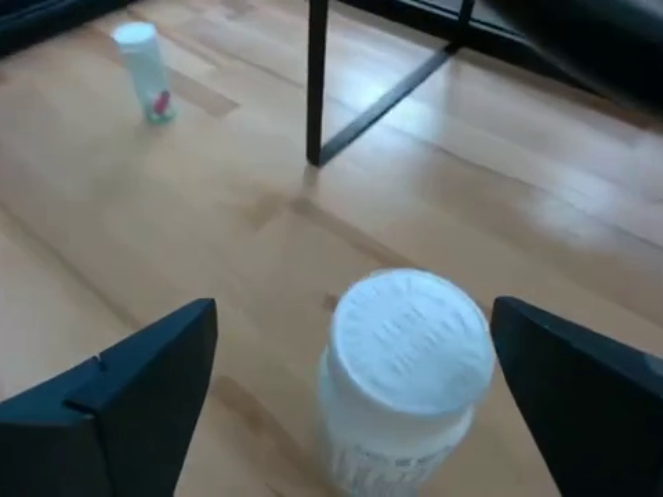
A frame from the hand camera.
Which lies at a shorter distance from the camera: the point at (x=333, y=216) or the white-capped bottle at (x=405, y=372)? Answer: The white-capped bottle at (x=405, y=372)
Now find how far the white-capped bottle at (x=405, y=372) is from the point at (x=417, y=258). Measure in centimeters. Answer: 14.3 cm
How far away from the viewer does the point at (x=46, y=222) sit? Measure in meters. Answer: 0.260 m
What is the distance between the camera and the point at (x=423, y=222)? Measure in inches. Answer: 10.4 in
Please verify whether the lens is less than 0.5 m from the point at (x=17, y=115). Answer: Yes
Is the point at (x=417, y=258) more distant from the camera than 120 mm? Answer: Yes
